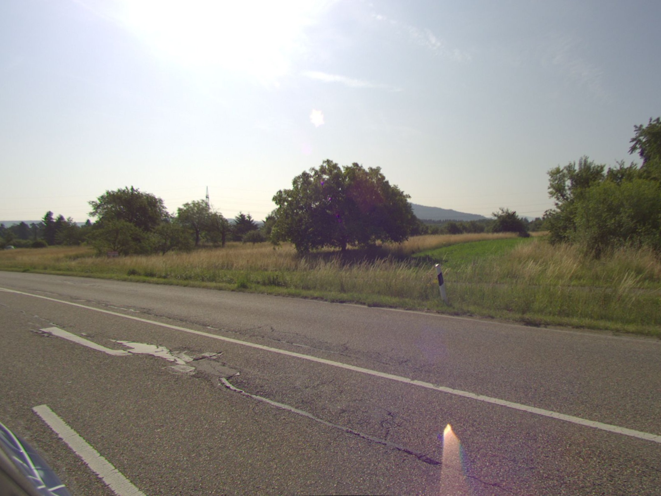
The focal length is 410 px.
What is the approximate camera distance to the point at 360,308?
9.62 metres

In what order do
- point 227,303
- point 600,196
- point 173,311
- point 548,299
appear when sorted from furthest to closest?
point 600,196 → point 227,303 → point 173,311 → point 548,299

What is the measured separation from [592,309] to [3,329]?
12.1 metres

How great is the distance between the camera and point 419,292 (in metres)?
11.3

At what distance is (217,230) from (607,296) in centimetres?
5903

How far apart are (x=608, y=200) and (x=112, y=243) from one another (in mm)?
45499

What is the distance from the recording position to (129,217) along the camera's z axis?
6148 centimetres

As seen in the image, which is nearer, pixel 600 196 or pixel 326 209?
pixel 600 196

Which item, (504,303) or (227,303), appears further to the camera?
(227,303)

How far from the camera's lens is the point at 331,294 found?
37.8 feet

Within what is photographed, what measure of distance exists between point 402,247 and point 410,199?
4.41 metres

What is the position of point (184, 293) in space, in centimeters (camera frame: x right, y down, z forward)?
(-493, 149, 1422)

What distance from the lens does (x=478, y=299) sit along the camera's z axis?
10.2 metres

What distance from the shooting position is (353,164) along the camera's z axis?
112 ft

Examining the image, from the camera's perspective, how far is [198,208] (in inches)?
2766

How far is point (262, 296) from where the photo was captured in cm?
1252

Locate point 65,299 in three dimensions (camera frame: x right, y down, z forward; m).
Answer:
(-8.36, 1.59, 13.48)

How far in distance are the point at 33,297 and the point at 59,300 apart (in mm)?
2058

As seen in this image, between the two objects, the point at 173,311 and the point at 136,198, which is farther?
the point at 136,198

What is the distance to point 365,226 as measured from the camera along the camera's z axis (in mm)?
29221

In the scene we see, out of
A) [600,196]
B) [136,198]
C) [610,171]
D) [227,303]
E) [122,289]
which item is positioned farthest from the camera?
[136,198]

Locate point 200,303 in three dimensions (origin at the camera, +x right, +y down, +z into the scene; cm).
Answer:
(-352, 147, 1142)

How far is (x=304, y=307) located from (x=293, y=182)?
22957 millimetres
